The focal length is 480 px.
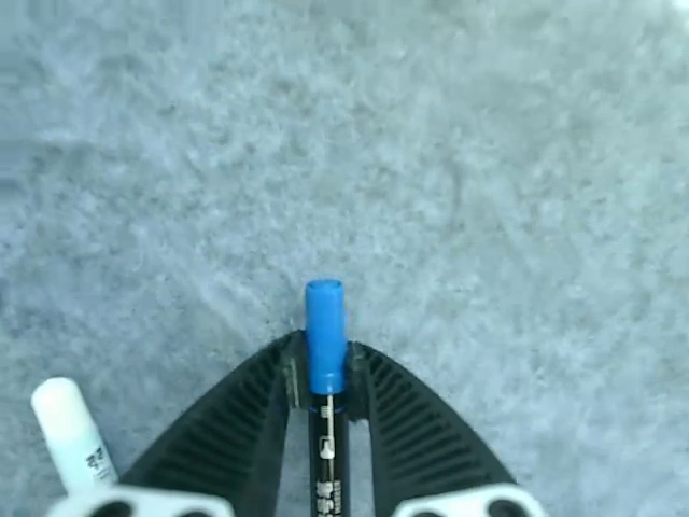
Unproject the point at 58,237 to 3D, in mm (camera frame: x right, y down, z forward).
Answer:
(-75, -5, 122)

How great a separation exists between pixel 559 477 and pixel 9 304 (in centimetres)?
16.4

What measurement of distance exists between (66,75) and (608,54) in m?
0.133

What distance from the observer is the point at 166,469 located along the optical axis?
0.081m

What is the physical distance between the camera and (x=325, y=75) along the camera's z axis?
0.392 ft

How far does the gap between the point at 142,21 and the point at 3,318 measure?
0.271ft

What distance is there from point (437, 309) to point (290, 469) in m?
0.063

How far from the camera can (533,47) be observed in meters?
0.123

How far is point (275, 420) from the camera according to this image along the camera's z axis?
0.099 m

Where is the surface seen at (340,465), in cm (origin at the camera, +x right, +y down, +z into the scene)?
(-0.4, 5.1, 12.0)

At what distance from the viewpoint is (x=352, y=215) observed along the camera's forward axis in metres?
0.128

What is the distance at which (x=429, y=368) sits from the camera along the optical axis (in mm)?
139

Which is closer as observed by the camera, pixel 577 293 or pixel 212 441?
pixel 212 441

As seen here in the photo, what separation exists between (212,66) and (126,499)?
9.3 centimetres

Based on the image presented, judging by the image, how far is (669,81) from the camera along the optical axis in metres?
0.127

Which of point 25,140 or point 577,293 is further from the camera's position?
point 577,293

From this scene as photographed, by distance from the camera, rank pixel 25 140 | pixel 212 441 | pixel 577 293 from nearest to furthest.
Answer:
pixel 212 441 < pixel 25 140 < pixel 577 293

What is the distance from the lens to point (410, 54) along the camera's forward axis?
120 millimetres

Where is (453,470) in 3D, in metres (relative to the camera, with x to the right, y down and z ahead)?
(0.017, 0.036, 0.084)

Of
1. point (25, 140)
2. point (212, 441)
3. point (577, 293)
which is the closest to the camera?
point (212, 441)

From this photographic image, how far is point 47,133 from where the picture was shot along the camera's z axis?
0.382ft

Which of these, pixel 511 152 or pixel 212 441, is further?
pixel 511 152

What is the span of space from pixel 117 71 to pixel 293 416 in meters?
0.099
